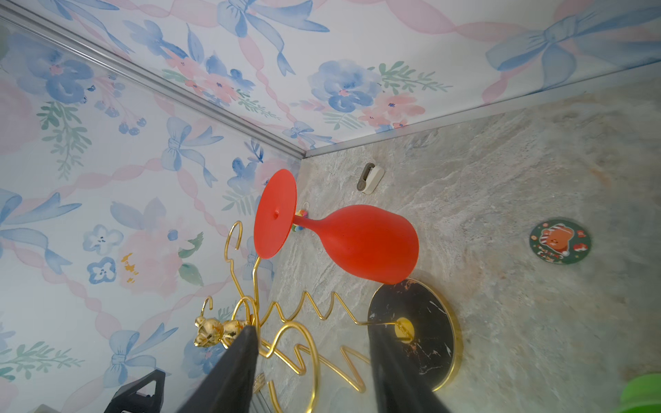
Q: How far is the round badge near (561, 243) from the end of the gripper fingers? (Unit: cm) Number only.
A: 33.5
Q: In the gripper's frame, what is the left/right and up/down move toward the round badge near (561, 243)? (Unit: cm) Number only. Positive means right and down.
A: [28.9, 6.7]
